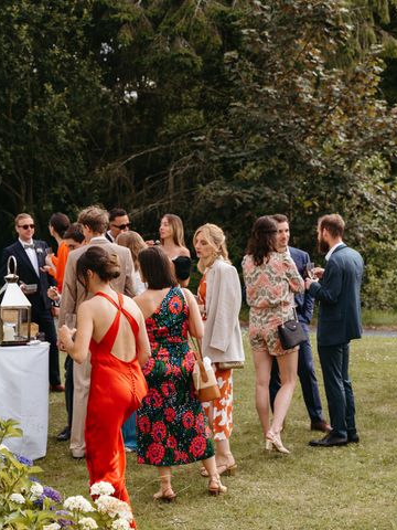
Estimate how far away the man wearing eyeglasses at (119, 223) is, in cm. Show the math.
Endpoints: (120, 208), (114, 242)
Physical size ≈ 34.9 cm
Size in the image = √((120 - 114)² + (242 - 208)²) = 35 px
Focal length ≈ 860 px
Distance from the camera = focal length · physical size / size in the image = 860 · 34.9 / 35 = 857.5 cm
